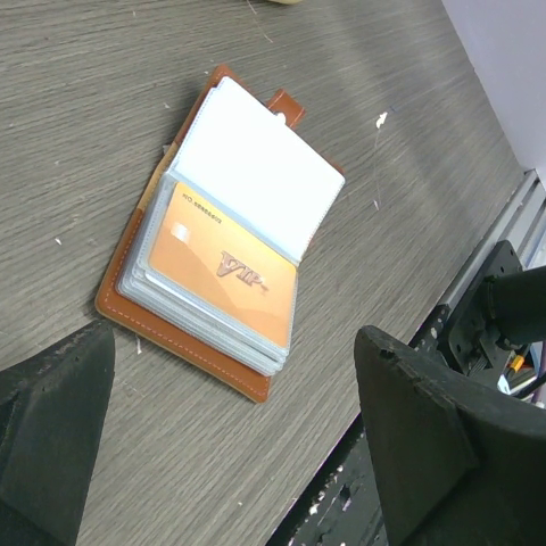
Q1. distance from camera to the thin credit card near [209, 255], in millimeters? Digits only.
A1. 237

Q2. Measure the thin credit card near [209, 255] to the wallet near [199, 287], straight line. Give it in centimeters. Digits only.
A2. 1.9

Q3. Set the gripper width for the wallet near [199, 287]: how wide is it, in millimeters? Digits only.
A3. 95

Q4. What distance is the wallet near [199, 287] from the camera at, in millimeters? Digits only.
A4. 225

